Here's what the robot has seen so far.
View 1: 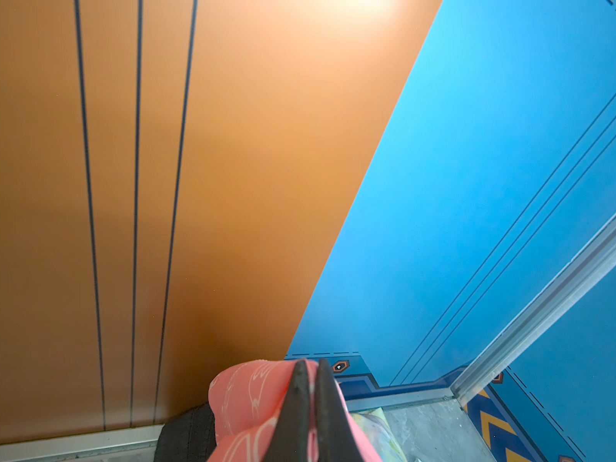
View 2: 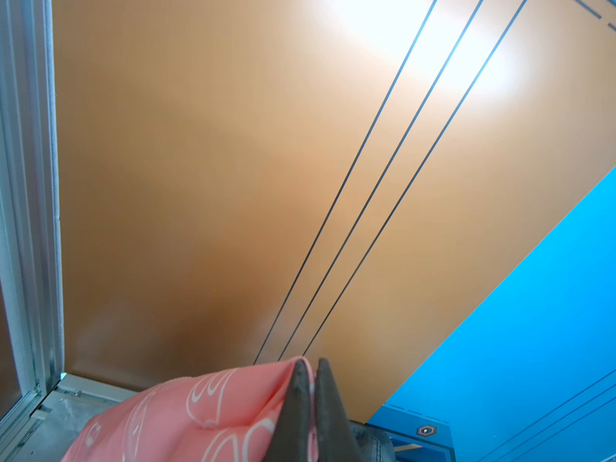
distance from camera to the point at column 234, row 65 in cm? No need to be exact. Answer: About 27 cm from the camera.
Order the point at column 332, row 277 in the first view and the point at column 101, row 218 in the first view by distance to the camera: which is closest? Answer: Should be the point at column 101, row 218 in the first view.
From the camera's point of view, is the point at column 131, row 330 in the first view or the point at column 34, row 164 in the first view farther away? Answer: The farther one is the point at column 131, row 330 in the first view.
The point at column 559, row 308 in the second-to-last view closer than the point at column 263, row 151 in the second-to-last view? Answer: no
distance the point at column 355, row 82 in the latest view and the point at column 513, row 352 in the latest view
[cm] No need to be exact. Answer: approx 51 cm
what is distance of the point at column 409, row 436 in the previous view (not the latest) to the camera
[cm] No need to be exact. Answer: It's about 60 cm away.
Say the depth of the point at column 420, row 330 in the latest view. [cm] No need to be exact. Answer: Around 42 cm.
